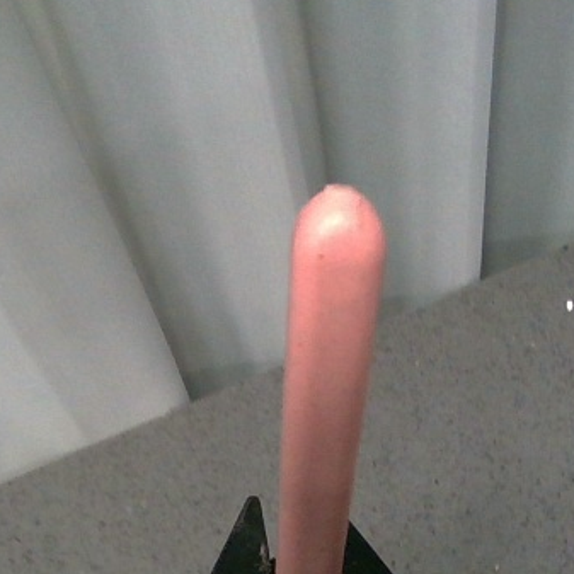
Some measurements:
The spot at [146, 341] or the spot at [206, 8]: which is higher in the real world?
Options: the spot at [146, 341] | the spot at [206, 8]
the spot at [206, 8]
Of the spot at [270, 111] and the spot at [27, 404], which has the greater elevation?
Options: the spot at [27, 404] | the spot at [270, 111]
the spot at [270, 111]
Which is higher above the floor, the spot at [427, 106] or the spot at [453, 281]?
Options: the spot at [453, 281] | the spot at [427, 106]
the spot at [427, 106]
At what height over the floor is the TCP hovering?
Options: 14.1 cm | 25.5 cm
25.5 cm
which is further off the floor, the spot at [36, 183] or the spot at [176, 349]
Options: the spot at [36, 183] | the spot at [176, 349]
the spot at [36, 183]
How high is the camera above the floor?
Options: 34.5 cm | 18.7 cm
34.5 cm
